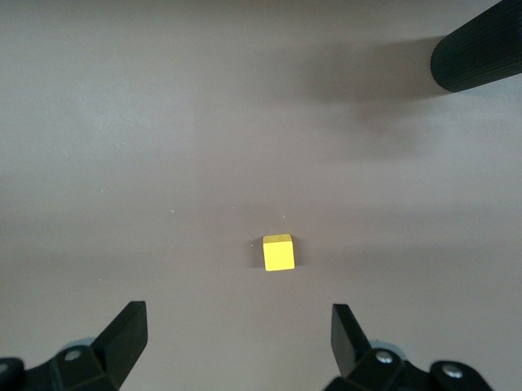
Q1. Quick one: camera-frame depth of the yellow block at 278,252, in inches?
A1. 20.8 in

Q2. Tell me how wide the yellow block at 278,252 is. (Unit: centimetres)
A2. 5.0 cm

